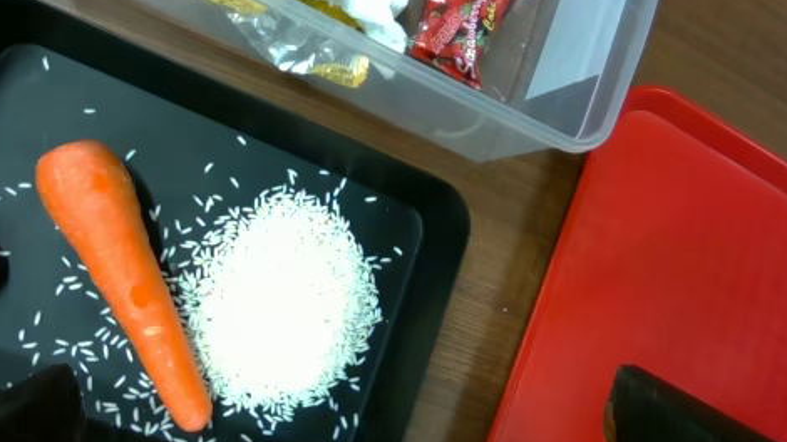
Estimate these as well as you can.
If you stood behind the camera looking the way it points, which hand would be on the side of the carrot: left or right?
left
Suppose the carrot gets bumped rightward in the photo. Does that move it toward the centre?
yes
